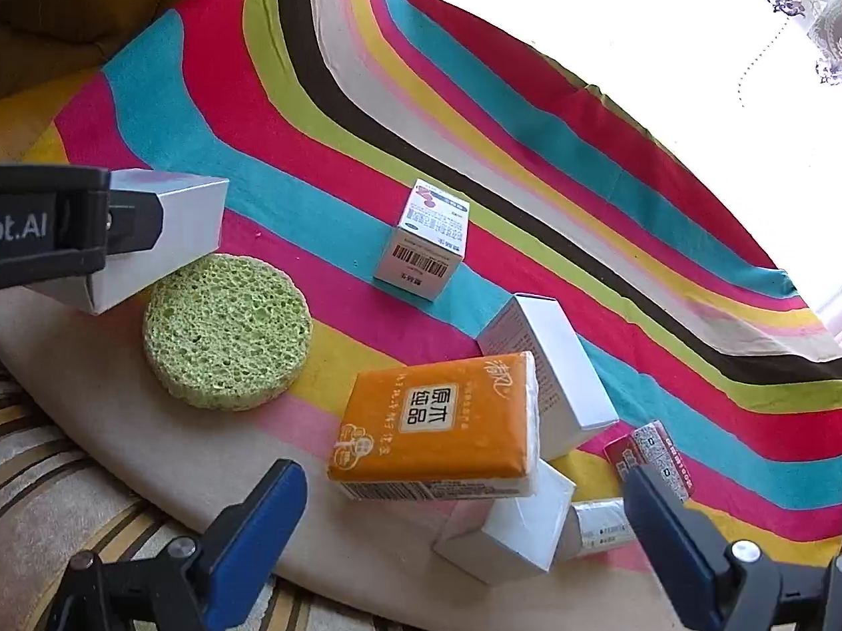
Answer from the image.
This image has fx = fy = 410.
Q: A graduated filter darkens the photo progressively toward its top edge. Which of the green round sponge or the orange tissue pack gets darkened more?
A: the green round sponge
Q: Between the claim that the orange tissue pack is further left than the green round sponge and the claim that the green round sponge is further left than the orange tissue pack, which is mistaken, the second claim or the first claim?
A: the first claim
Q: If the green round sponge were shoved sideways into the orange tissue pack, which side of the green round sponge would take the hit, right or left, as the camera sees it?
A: right
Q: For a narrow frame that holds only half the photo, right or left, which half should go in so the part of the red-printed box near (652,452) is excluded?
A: left
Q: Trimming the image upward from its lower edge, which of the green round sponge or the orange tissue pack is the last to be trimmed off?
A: the green round sponge
